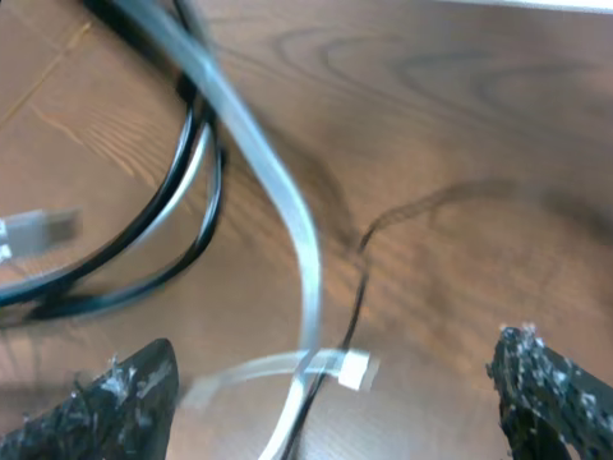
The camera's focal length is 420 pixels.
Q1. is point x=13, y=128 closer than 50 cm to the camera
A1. no

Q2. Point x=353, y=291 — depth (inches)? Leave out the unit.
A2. 13.7

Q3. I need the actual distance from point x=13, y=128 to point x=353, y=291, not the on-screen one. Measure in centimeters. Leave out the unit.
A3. 77.1

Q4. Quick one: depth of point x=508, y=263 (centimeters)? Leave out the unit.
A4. 30.2

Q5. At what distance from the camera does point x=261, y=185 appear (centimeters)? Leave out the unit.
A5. 44.8

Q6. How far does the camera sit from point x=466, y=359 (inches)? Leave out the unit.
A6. 11.3

